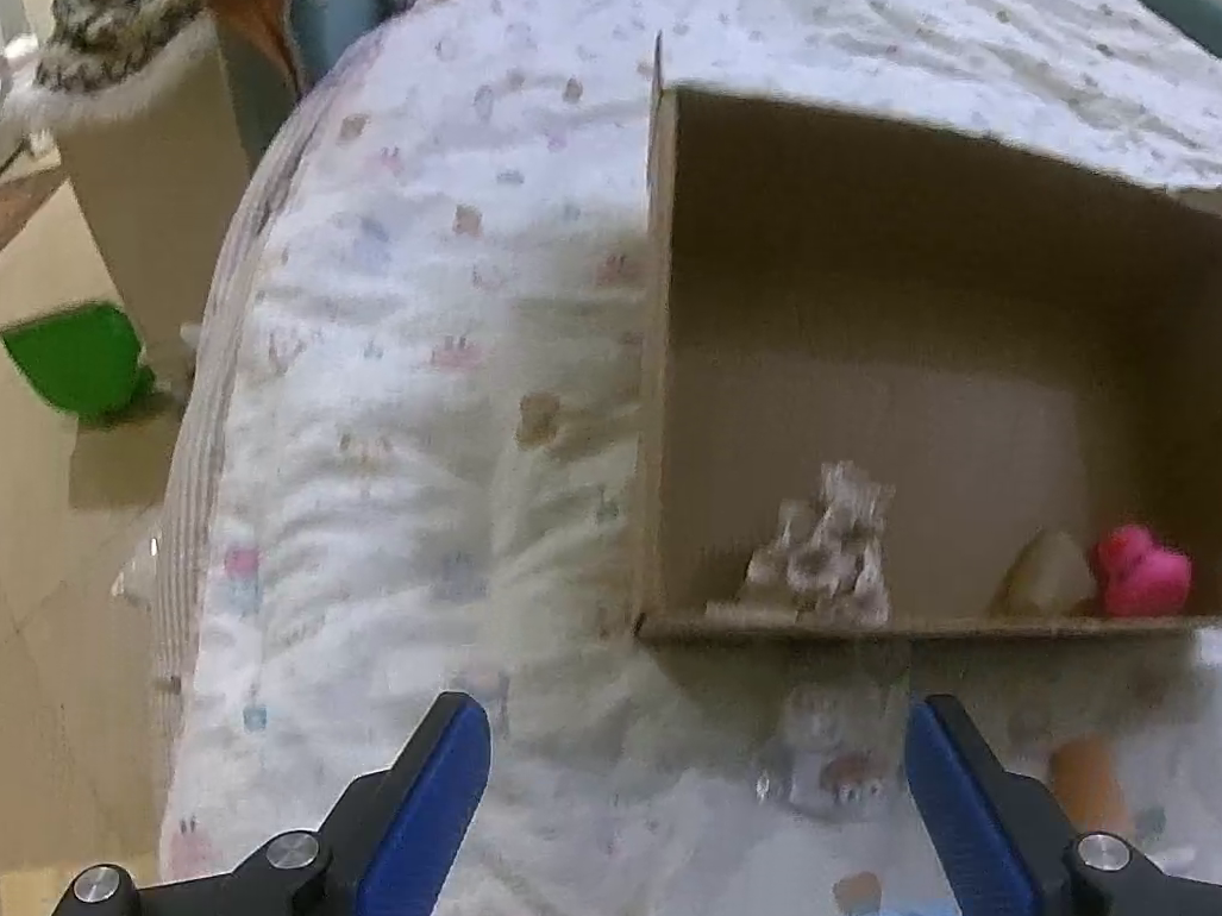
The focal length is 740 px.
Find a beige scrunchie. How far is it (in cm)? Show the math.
Pixel: (827, 551)
Edges: (812, 619), (828, 464)
Apparent size = √((828 − 812)² + (619 − 464)²) = 156 px
Physical size ≈ 5.4 cm
Distance from the camera = focal length × physical size ÷ apparent size = 740 × 5.4 ÷ 156 = 25.6 cm
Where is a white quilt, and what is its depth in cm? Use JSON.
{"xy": [423, 438], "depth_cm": 30.4}
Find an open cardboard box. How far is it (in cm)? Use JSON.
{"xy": [958, 224], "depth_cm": 29.3}
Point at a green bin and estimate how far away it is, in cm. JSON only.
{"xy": [83, 361], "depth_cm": 77.2}
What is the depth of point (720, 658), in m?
0.262
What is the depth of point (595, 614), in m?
0.272
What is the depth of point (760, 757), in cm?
24.6
